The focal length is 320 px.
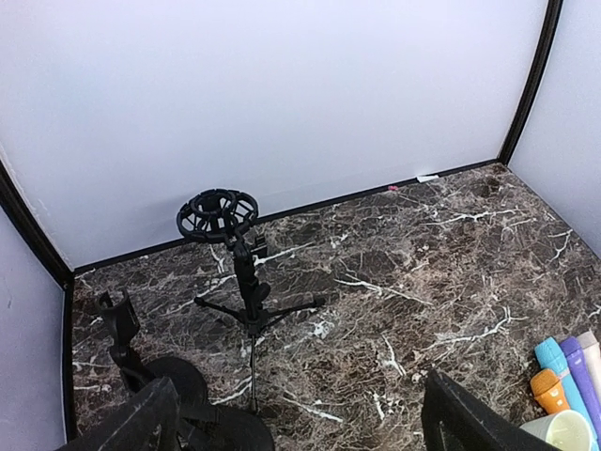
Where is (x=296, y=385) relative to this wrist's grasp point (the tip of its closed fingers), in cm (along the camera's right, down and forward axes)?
(0.2, 16.0, 30.8)

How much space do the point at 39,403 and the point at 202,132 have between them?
0.497 m

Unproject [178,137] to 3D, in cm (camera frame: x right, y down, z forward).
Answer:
(-17.8, -13.9, 47.1)

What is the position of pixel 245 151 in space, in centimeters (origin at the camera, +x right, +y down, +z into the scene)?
(-8.1, -12.8, 53.7)

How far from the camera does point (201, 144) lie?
0.495 m

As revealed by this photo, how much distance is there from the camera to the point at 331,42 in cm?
45.3

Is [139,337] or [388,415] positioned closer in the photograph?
[388,415]

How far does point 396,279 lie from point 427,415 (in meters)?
0.458

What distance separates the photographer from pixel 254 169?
0.567 metres

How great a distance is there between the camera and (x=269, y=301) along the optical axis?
49.5 cm

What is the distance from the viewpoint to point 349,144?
0.609 meters

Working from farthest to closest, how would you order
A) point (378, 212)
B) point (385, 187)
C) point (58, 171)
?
point (385, 187) → point (378, 212) → point (58, 171)

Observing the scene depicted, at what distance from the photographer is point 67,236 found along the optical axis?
0.497 metres

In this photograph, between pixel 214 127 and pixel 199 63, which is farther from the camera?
pixel 214 127

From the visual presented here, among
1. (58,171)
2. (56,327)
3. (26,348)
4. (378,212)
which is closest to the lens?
(26,348)

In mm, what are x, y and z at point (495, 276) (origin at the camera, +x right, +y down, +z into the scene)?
(381, 94, 521)

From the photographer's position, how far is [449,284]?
1.688ft

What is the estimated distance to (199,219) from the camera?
349 millimetres

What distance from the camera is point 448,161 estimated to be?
2.488 ft

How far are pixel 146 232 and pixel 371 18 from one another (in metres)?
0.550

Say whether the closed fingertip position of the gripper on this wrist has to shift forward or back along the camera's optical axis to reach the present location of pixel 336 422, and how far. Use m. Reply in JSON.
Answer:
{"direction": "forward", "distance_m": 0.271}

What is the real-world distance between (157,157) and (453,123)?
64.0cm

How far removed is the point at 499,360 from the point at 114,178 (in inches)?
26.94

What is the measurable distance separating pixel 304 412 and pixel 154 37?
535 millimetres

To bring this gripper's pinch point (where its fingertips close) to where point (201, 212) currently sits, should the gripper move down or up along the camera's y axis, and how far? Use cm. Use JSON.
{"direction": "up", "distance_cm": 6.9}

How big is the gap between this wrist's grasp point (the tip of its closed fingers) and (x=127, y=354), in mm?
252

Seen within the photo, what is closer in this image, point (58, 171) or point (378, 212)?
point (58, 171)
